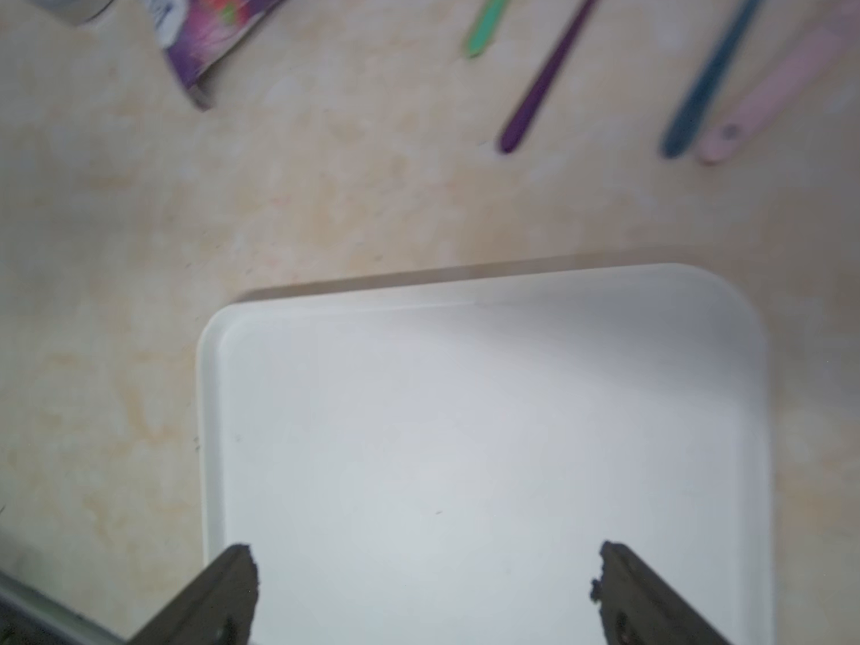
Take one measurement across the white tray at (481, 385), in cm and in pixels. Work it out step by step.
Physical size ≈ 32.1 cm
Edges: (202, 467), (771, 457)
Size in the image = sqrt((771 - 202)^2 + (467 - 457)^2) = 569 px
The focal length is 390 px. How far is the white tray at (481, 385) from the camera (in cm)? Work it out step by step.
Distance from the camera = focal length * physical size / size in the image = 390 * 32.1 / 569 = 22.0 cm
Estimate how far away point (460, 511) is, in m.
0.206
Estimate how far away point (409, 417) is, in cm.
21.5
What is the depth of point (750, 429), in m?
0.163
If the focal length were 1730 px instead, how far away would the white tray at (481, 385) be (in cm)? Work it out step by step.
Distance from the camera = focal length * physical size / size in the image = 1730 * 32.1 / 569 = 97.6 cm
